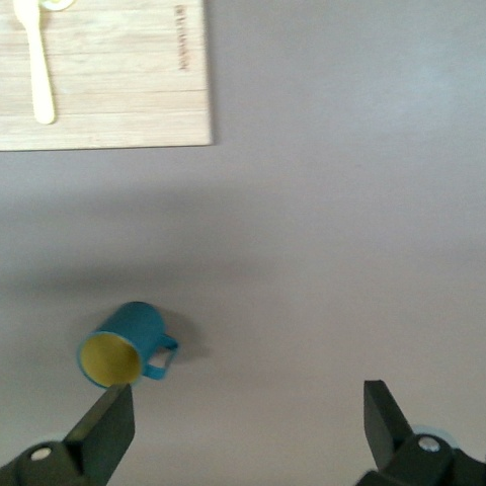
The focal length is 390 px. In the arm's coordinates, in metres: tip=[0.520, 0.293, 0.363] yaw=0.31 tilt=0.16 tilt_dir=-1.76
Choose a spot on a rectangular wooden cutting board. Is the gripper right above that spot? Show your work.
Rectangular wooden cutting board: at (127, 60)
Spot straight below the gripper: (287, 218)
Gap right in the image ≈ -0.183 m
Gap up in the image ≈ 0.191 m
Image right, in the arm's axes = (cos(yaw), sin(yaw)) = (cos(0.31), sin(0.31)) = (0.952, 0.305)
Image up, in the arm's axes = (-sin(yaw), cos(yaw)) = (-0.305, 0.952)
Move = gap right × image right + gap up × image up = -0.183 × (0.952, 0.305) + 0.191 × (-0.305, 0.952) = (-0.232, 0.126) m
New position = tip + move = (0.520, 0.293) + (-0.232, 0.126) = (0.288, 0.419) m
Length of the move = √((-0.232)² + 0.126²) = 0.264 m
Lined up (within 0.02 m)? 0.264 ≥ 0.02, so no
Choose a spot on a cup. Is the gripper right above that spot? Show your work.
Cup: at (115, 353)
Spot straight below the gripper: (287, 218)
Gap right in the image ≈ -0.220 m
Gap up in the image ≈ -0.167 m
Image right, in the arm's axes = (cos(yaw), sin(yaw)) = (cos(0.31), sin(0.31)) = (0.952, 0.305)
Image up, in the arm's axes = (-sin(yaw), cos(yaw)) = (-0.305, 0.952)
Move = gap right × image right + gap up × image up = -0.220 × (0.952, 0.305) + (-0.167) × (-0.305, 0.952) = (-0.159, -0.226) m
New position = tip + move = (0.520, 0.293) + (-0.159, -0.226) = (0.361, 0.067) m
Length of the move = √((-0.159)² + (-0.226)²) = 0.276 m
Lined up (within 0.02 m)? 0.276 ≥ 0.02, so no
